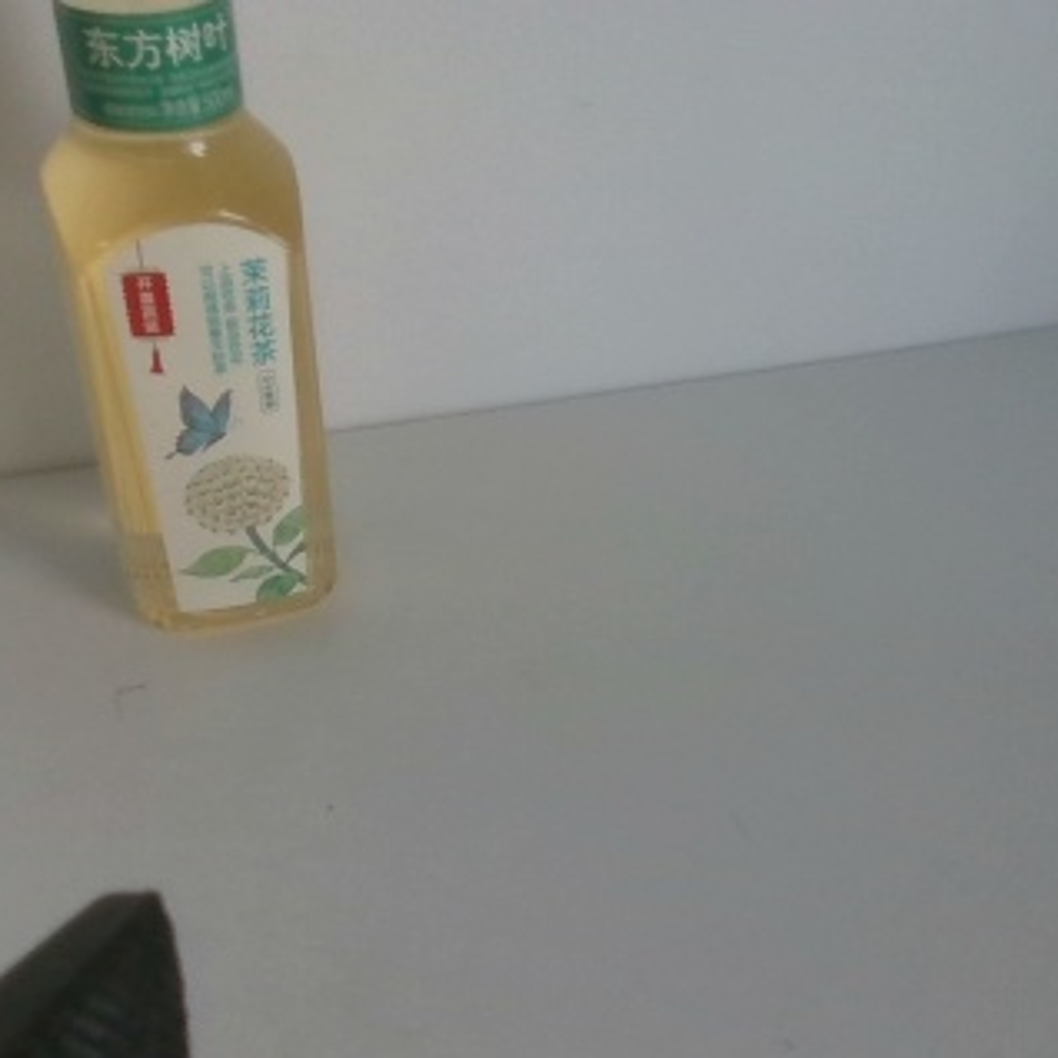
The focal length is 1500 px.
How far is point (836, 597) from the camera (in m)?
0.495
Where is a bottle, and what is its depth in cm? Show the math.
Pixel: (187, 334)
Endpoints: (80, 328), (308, 279)
Size in the image = sqrt((308 - 80)**2 + (328 - 279)**2) = 233 px
Physical size ~ 5.8 cm
Distance = focal length * physical size / size in the image = 1500 * 5.8 / 233 = 37.3 cm
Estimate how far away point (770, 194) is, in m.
0.535
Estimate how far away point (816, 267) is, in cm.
56.0
